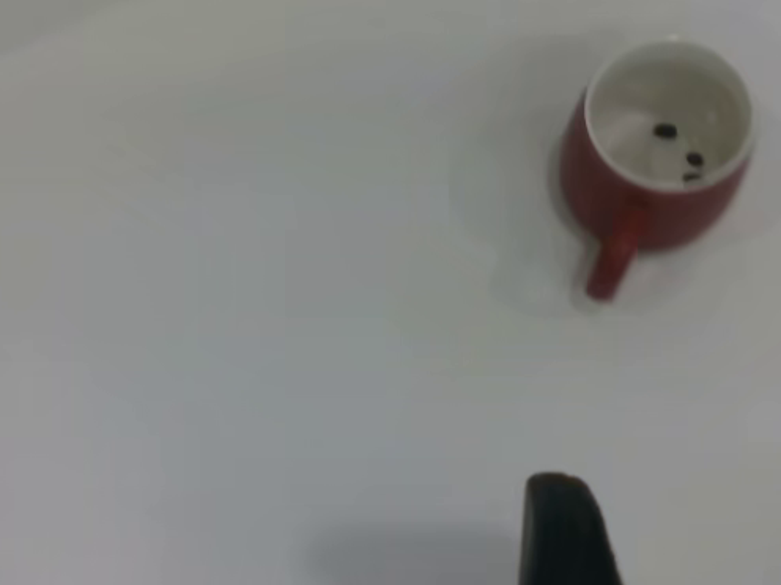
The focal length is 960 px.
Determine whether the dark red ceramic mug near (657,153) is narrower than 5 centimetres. No.
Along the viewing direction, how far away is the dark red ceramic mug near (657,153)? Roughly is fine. About 53 centimetres.
